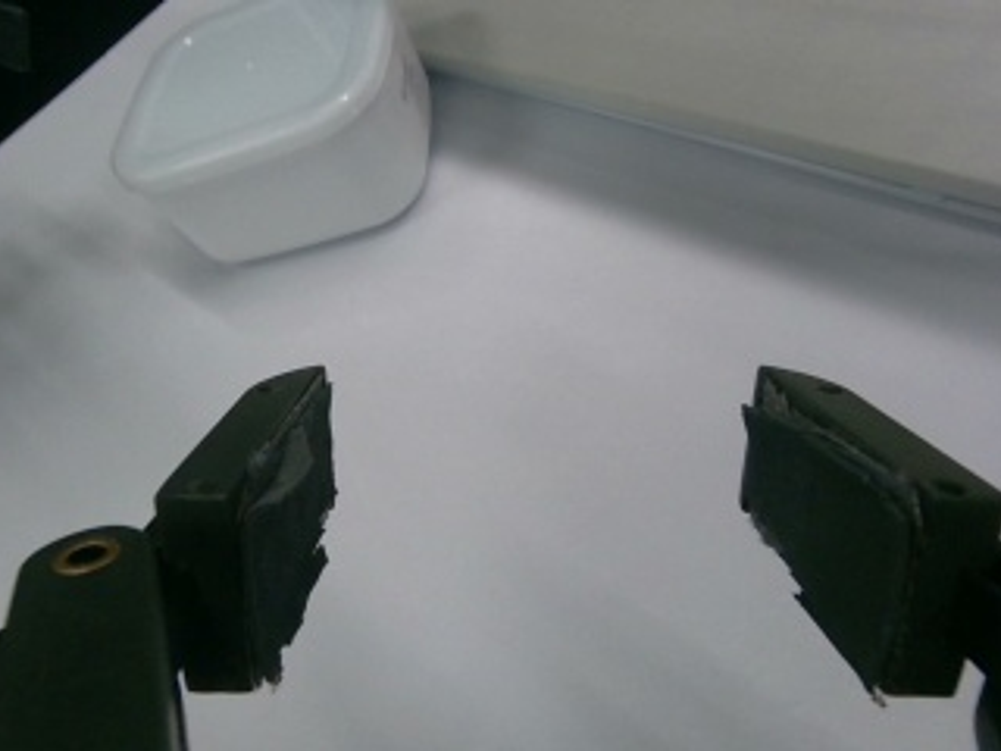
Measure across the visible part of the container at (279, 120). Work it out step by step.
Actual size ~ 13.1 cm
Opposite edges: (120, 131), (430, 131)
Size in pixels = 430 - 120 = 310 px
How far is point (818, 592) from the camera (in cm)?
8.3
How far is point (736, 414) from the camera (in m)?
0.205
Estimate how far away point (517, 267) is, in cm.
26.2
